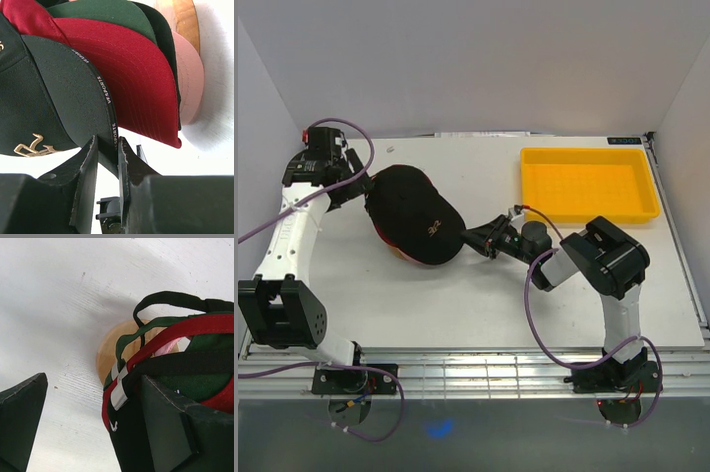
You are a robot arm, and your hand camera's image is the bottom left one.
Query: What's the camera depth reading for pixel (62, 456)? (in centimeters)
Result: 38 cm
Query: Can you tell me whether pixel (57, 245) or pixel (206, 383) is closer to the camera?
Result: pixel (206, 383)
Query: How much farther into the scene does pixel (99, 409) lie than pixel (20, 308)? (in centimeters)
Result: 8 cm
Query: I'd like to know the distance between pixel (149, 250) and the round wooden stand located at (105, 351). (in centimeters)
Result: 19 cm
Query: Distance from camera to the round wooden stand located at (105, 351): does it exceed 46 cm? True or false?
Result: false
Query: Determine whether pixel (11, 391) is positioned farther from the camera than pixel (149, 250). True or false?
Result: false
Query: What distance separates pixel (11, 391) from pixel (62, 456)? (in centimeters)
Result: 34 cm
